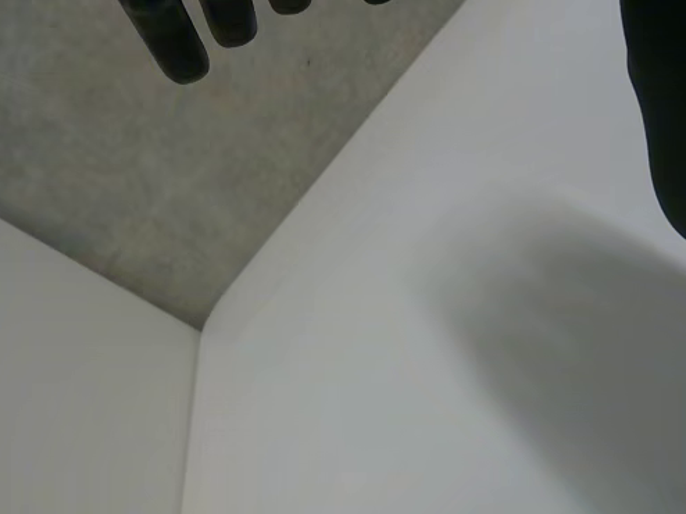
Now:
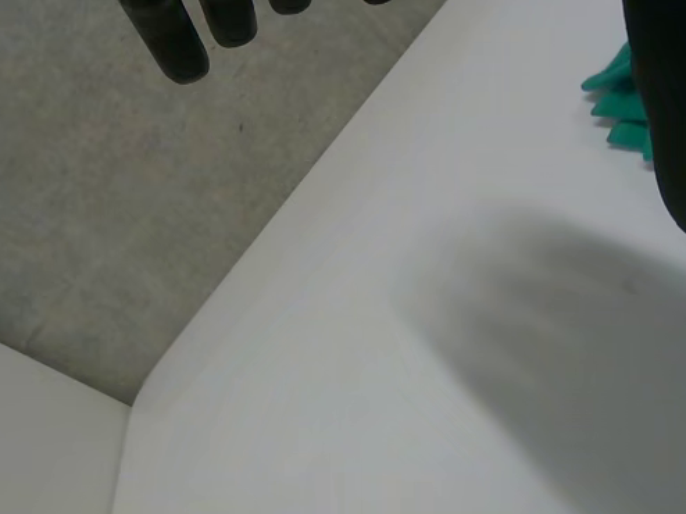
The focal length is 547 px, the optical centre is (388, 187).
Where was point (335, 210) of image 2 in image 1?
[405, 145]
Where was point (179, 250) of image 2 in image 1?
[247, 184]
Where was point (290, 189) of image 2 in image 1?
[356, 127]
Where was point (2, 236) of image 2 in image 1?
[82, 164]
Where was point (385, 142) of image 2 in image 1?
[458, 77]
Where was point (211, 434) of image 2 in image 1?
[286, 354]
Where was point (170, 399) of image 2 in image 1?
[240, 324]
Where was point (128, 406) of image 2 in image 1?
[198, 331]
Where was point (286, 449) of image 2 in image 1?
[367, 367]
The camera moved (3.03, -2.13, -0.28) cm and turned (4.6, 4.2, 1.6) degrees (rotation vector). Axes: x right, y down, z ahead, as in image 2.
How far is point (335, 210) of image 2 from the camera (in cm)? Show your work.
In image 1: (405, 145)
Lens distortion: small
Without the rotation = (405, 145) rotated by (-4.6, -4.2, -1.6) degrees = (364, 189)
Shift in x = 364 - 335 = 29 px
Pixels from centre = 364 - 388 = -24 px
Depth = (focal length * move right - pixels from centre * move ahead) / shift = (547 * 3.03 - (-24) * (-0.28)) / 29 = (1657.41 - 6.72) / 29 = 1650.69 / 29 = 56.9 cm
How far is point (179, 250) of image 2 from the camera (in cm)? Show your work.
In image 1: (247, 184)
Lens distortion: small
Without the rotation = (247, 184) rotated by (-4.6, -4.2, -1.6) degrees = (203, 233)
Shift in x = 203 - 179 = 24 px
Pixels from centre = 203 - 388 = -185 px
Depth = (focal length * move right - pixels from centre * move ahead) / shift = (547 * 3.03 - (-185) * (-0.28)) / 24 = (1657.41 - 51.8) / 24 = 1605.61 / 24 = 66.9 cm
